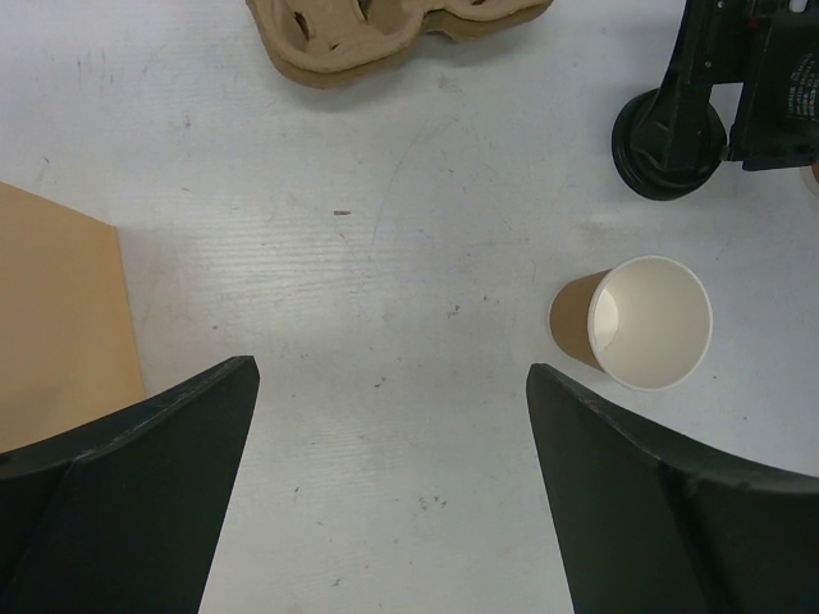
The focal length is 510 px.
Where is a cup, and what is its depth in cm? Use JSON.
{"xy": [635, 320], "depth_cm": 40.5}
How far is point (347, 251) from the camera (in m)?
0.38
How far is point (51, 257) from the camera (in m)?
0.25
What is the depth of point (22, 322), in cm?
22.1
